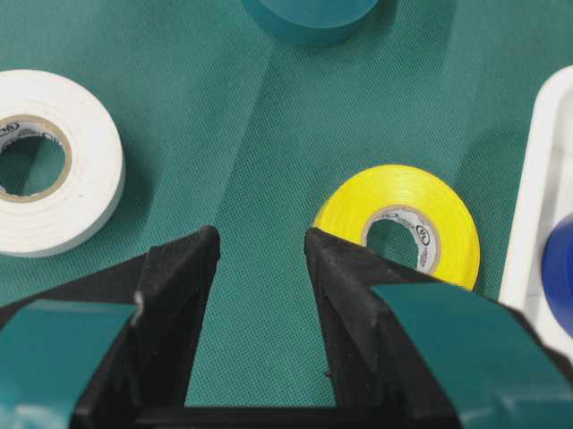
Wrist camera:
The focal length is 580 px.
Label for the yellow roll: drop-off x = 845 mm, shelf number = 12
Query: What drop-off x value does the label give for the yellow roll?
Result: The label gives a drop-off x of 845 mm.
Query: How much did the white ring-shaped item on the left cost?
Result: I can't tell from the photo what it cost.
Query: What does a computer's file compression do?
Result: It makes files take up less storage space by encoding their data more efficiently.
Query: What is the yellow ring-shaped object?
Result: A roll of tape
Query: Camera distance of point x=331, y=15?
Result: About 27.2 cm.
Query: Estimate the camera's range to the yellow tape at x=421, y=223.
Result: About 26.4 cm.
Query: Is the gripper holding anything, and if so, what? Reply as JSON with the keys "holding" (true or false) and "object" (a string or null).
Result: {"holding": false, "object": null}
